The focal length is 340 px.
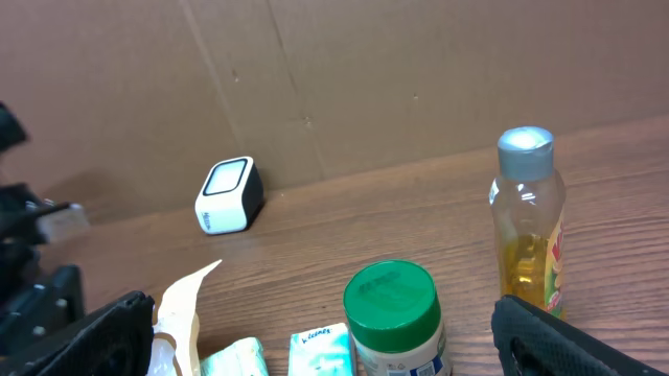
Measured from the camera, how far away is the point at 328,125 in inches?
24.03

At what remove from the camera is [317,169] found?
2.142 ft

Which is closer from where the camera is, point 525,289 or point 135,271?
point 525,289

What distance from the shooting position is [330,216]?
52.4 centimetres

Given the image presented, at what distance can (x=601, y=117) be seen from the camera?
532mm

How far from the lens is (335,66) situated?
1.845 feet

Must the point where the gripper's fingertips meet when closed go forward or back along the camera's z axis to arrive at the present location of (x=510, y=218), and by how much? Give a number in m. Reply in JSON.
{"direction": "forward", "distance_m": 0.126}

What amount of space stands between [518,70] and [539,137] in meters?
0.389

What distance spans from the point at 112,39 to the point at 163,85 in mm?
114

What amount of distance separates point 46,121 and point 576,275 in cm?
95.0

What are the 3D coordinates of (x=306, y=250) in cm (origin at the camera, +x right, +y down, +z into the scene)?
(-3.3, 8.6, 46.0)

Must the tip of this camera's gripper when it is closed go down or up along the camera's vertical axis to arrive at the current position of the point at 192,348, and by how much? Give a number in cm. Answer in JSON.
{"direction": "down", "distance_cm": 9.7}

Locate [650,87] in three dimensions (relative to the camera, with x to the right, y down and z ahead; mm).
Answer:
(477, -149, 503)

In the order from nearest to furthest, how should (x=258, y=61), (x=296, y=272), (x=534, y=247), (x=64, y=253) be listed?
(x=534, y=247) → (x=296, y=272) → (x=258, y=61) → (x=64, y=253)

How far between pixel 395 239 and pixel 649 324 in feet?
0.780

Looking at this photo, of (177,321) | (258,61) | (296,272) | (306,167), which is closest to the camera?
(177,321)

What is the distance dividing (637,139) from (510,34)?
9.07 inches

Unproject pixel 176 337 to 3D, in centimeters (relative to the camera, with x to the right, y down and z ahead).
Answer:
(-12.8, 12.5, 27.8)

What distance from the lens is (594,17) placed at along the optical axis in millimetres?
475

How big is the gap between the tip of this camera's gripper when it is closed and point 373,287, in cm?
15.7

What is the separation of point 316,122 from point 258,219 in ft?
0.657

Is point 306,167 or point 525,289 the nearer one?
point 525,289

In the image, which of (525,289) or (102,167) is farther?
(102,167)

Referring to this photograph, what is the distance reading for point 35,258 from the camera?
244mm

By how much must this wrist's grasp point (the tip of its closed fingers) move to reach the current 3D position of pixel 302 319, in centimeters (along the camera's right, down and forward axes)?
(-3.0, 10.2, 25.4)

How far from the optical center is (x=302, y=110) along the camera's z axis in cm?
60.5

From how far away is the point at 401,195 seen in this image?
0.518m
